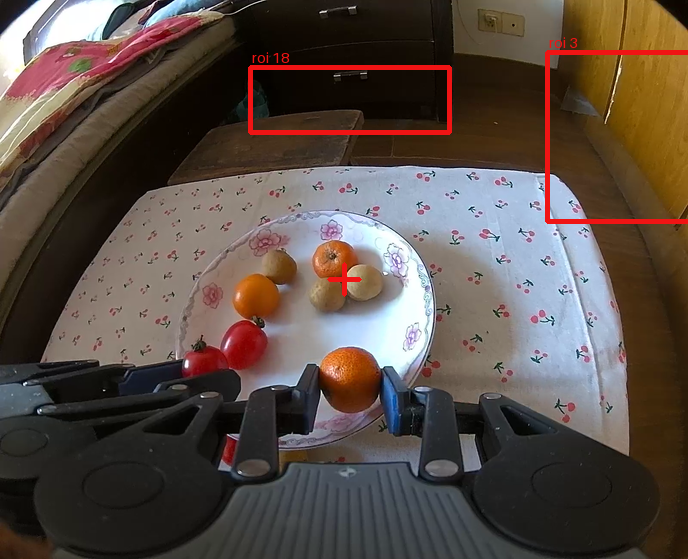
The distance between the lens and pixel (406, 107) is 79.3 centimeters.
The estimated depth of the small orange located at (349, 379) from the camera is 13.3 centimeters.
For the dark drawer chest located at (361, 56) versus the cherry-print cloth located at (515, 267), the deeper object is the dark drawer chest.
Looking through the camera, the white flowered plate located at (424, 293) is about 20.4 centimeters away.
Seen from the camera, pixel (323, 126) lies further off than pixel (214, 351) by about 23.1 centimeters.
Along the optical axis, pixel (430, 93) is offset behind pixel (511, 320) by 52.3 centimeters.
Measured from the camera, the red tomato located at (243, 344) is 21.0 centimeters away.
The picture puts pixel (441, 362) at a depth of 20.9 centimeters.
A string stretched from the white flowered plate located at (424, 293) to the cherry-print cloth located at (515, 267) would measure 9.7 centimeters.
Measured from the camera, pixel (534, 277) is 22.8 centimeters away.
